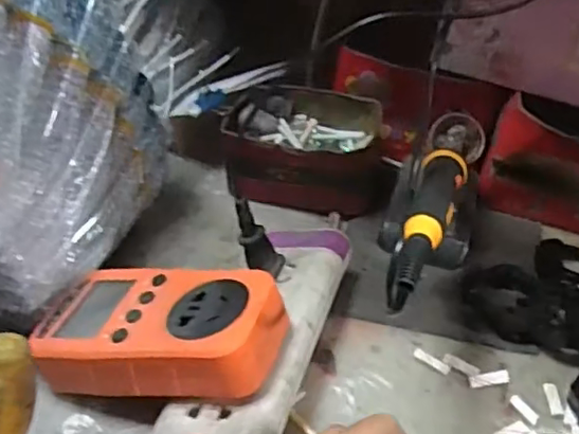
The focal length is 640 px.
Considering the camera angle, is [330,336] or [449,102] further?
[449,102]

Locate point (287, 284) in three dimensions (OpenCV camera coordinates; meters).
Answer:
(-0.001, 0.039, 0.369)

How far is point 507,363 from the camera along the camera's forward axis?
1.243 feet

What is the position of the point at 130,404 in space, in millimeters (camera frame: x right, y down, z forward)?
(-84, 100, 346)

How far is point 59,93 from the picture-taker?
1.162 feet

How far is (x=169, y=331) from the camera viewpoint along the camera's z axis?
1.020 feet

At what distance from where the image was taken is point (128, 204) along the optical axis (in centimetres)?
42.6

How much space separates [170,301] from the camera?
1.089ft

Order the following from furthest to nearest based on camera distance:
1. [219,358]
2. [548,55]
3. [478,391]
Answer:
[548,55] > [478,391] > [219,358]

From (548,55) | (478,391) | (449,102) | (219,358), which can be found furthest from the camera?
(449,102)

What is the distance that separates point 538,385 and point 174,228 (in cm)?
26.4

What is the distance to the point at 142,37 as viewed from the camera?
1.689 ft

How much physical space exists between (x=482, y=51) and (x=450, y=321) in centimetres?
19.6

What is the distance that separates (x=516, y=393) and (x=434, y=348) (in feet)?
0.170

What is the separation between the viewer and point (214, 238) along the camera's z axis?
0.461 m

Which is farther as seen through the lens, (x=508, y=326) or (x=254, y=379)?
(x=508, y=326)

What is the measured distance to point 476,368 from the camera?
0.373 m

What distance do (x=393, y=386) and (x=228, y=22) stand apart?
386 mm

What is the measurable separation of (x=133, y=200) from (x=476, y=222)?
0.246m

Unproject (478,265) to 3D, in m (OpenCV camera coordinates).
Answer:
(0.133, 0.034, 0.445)

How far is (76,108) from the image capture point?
0.368m

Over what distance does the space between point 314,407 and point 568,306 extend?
18.1 cm

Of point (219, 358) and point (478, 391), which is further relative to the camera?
point (478, 391)
